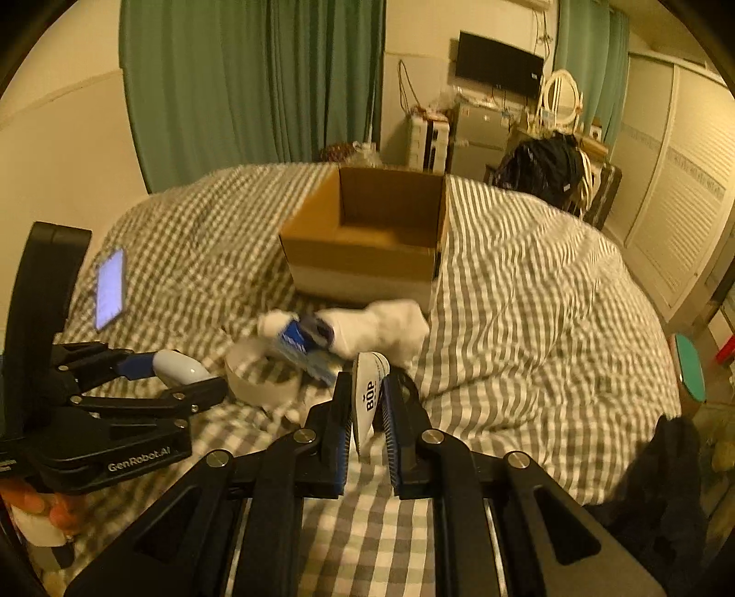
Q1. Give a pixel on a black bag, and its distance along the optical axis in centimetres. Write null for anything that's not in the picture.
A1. 547,170, 106.6 cm

